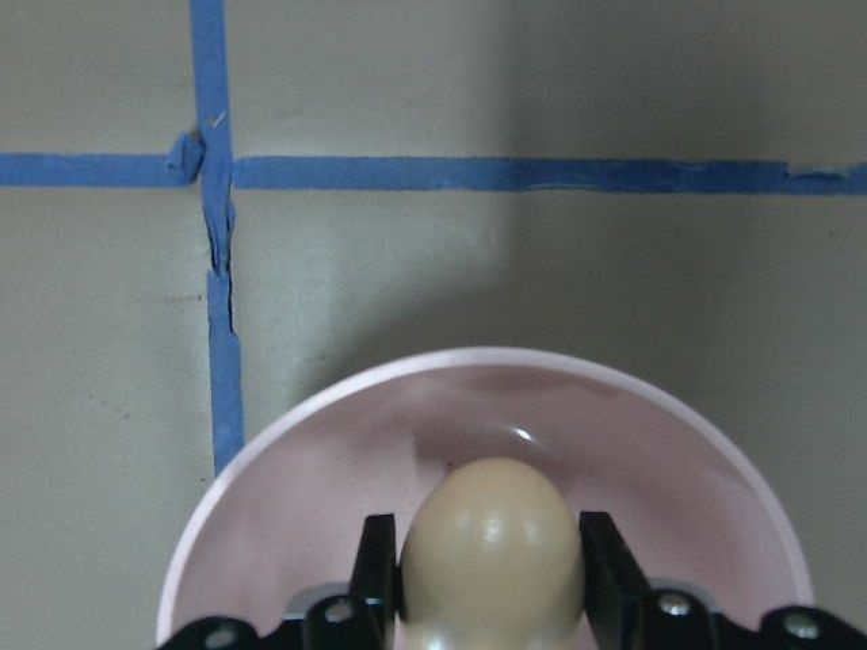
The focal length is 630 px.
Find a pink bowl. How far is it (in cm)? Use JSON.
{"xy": [371, 443], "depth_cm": 19.2}
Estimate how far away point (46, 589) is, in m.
0.214
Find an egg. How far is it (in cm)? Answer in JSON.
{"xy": [492, 562], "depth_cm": 13.5}
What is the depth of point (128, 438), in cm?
20.5
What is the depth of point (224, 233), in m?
0.194
